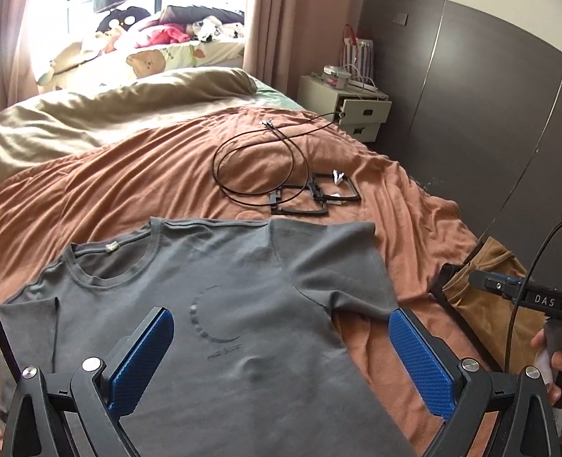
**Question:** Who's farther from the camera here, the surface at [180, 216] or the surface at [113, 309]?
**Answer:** the surface at [180, 216]

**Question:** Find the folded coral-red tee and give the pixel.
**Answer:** no folded coral-red tee in this image

